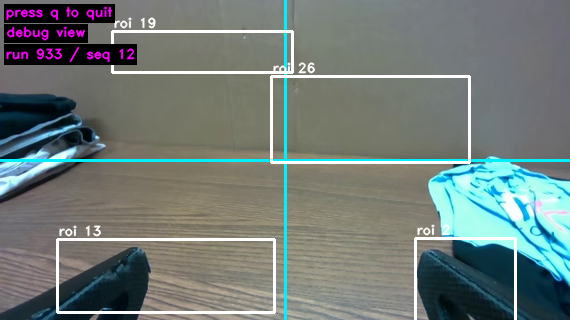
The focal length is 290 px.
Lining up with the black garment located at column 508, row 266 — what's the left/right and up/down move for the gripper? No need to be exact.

0.24 m right, 0.16 m down

